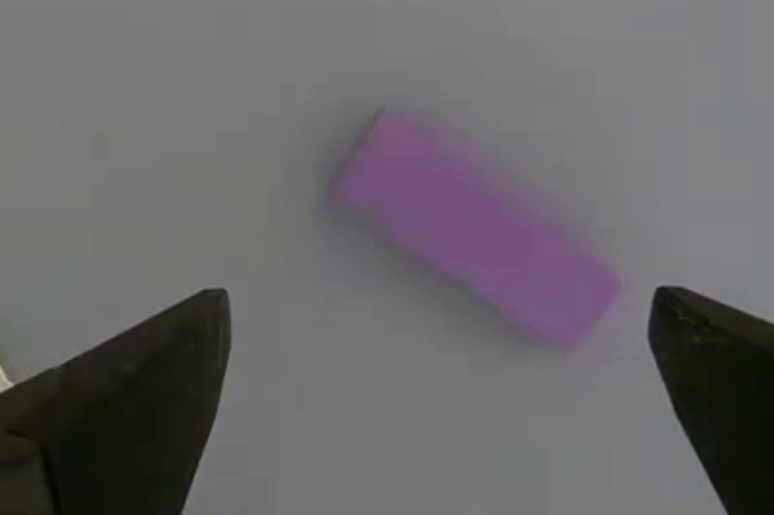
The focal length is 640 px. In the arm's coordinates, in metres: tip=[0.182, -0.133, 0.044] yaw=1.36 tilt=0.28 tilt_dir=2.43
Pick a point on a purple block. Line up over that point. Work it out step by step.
Purple block: pixel (475, 232)
Where the gripper would land: (393, 257)
Error right in the picture ≈ 0.020 m
Error up in the picture ≈ 0.007 m
Picture right, in the arm's axes = (cos(yaw), sin(yaw)) = (cos(1.36), sin(1.36)) = (0.209, 0.978)
Picture up, in the arm's axes = (-sin(yaw), cos(yaw)) = (-0.978, 0.209)
Move = error right × picture right + error up × picture up = 0.020 × (0.209, 0.978) + 0.007 × (-0.978, 0.209) = (-0.003, 0.021) m
New position = tip + move = (0.182, -0.133) + (-0.003, 0.021) = (0.179, -0.112) m
Length of the move = √((-0.003)² + 0.021²) = 0.021 m
Already lined up (within 0.02 m)? 0.021 ≥ 0.02, so no
